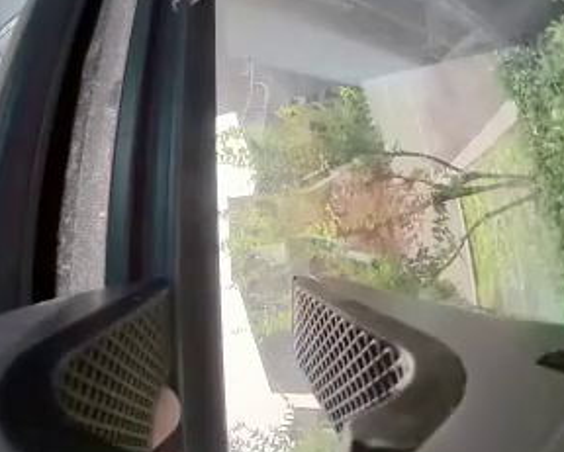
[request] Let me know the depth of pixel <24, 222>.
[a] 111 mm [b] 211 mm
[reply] a
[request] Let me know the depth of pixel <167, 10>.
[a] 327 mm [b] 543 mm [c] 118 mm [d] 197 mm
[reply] c
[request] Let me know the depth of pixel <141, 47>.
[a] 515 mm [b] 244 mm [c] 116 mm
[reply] c
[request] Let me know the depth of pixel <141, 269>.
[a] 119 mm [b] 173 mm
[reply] a
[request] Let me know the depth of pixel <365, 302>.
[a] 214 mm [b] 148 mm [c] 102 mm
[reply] c
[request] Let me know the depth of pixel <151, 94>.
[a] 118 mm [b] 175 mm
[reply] a
